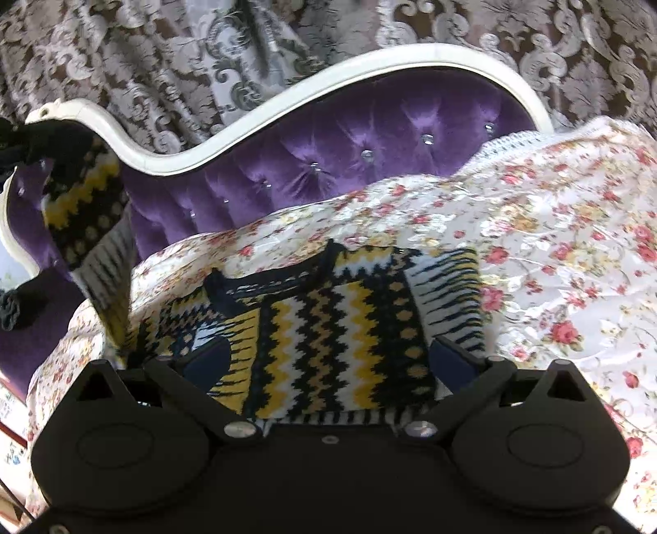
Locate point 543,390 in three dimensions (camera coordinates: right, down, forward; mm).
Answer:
(55, 31, 61)

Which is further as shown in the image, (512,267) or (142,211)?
(142,211)

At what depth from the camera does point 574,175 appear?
0.916 ft

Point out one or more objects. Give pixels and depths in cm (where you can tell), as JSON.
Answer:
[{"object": "knitted sweater", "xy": [341, 329], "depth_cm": 23.7}, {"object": "floral sheet", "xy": [554, 247], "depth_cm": 22.3}, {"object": "purple tufted sofa", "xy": [370, 144], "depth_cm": 42.3}, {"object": "dark garment", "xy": [12, 312]}]

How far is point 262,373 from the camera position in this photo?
22.8 centimetres

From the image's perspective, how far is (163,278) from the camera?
46.4 cm

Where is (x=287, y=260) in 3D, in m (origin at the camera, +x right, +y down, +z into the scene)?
(-0.054, -0.011, 0.368)

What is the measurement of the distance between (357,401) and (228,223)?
46.9 centimetres

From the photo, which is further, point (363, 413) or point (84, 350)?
point (84, 350)

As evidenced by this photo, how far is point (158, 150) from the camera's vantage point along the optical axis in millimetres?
546

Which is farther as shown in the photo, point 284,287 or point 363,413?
point 284,287

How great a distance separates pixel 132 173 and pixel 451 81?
0.647 m

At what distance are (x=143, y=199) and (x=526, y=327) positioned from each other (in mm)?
693

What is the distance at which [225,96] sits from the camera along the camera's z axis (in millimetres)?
440

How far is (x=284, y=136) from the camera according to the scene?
1.471ft

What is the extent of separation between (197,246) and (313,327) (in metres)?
0.354

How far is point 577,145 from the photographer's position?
311 millimetres

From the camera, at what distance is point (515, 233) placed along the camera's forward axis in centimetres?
25.8
